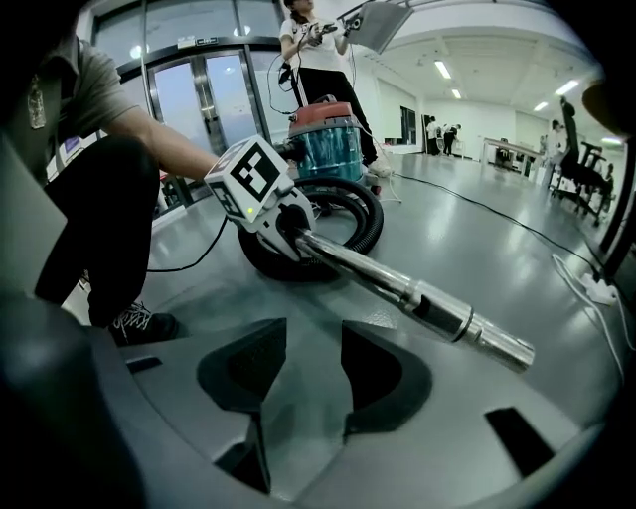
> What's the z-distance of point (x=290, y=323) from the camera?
About 26.7 centimeters from the camera.
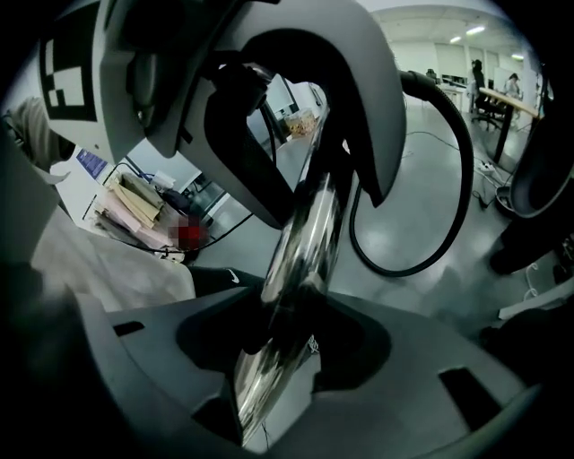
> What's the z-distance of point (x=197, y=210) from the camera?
About 226.8 centimeters from the camera.
